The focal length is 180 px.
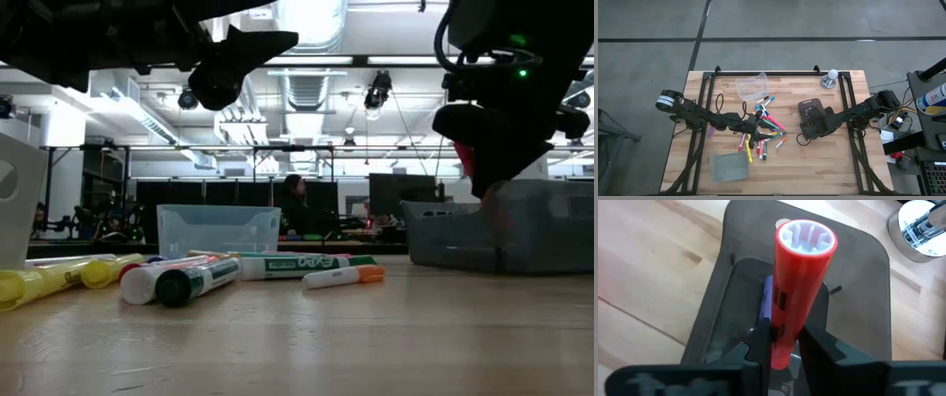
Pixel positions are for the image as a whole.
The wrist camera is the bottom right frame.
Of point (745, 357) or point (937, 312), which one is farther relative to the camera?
point (937, 312)

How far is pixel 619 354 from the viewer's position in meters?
0.156

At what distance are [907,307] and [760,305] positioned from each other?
0.674 ft

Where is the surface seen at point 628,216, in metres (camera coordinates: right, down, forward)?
(-0.157, -0.090, 0.195)

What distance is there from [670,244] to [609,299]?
80 mm

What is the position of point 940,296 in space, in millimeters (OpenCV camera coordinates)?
(250, -2, 258)

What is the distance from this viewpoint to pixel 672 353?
16.5cm

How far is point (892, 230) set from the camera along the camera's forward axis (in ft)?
0.880

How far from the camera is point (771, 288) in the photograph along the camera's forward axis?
0.596 feet

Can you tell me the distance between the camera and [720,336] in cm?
17.8

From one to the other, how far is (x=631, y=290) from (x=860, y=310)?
225 mm

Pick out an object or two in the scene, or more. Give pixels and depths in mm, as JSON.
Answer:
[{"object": "red marker", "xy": [796, 287], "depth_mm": 61}]

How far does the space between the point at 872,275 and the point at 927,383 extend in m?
0.137

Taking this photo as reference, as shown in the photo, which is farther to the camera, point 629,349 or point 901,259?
point 901,259

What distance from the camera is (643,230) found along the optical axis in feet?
0.635

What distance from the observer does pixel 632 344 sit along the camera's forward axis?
0.526ft

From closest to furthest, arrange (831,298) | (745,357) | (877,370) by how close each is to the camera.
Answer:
(877,370) < (745,357) < (831,298)

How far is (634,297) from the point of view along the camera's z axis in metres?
0.172
